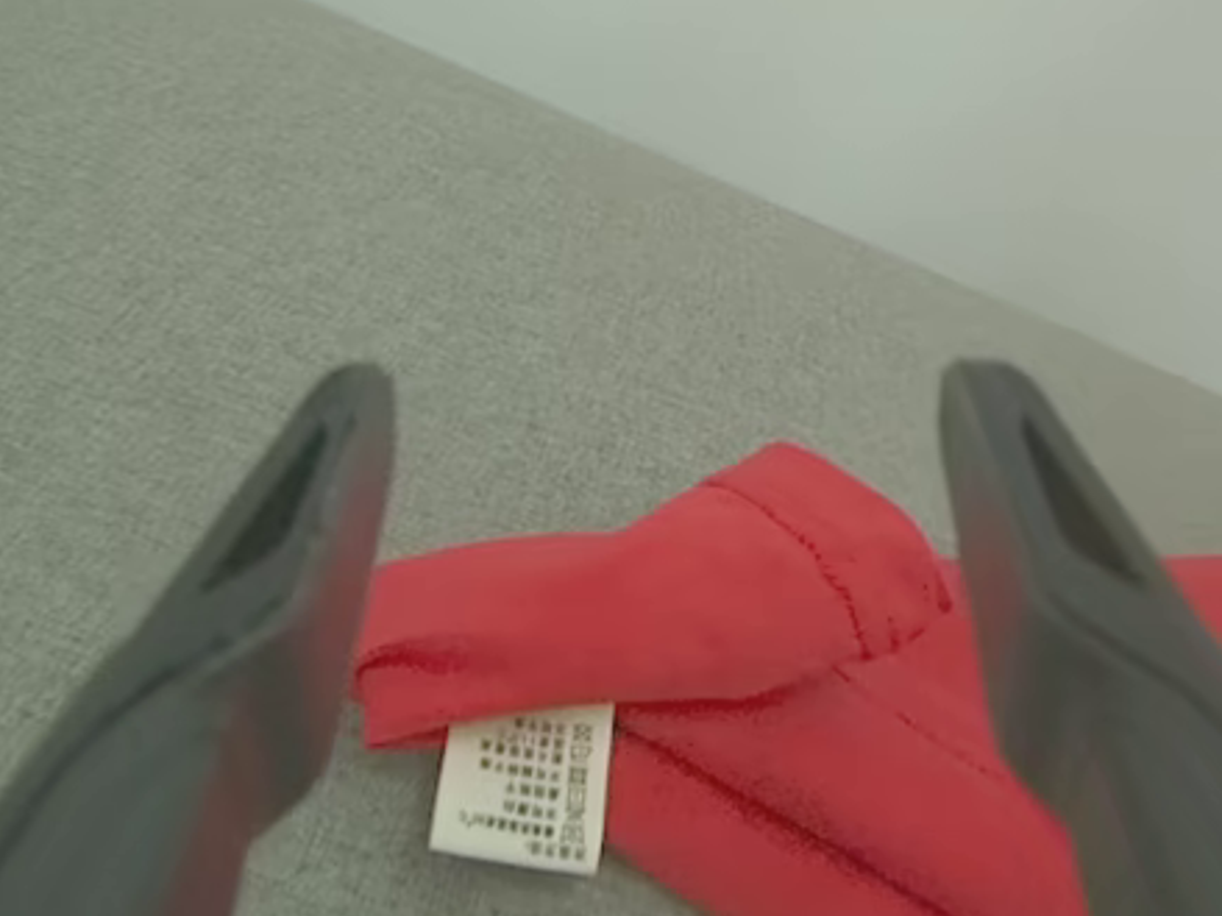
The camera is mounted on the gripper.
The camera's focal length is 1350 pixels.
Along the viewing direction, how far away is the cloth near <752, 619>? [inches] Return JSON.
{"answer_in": 8.8}
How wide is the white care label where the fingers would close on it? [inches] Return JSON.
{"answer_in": 1.0}
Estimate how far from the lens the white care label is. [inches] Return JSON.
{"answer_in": 8.4}
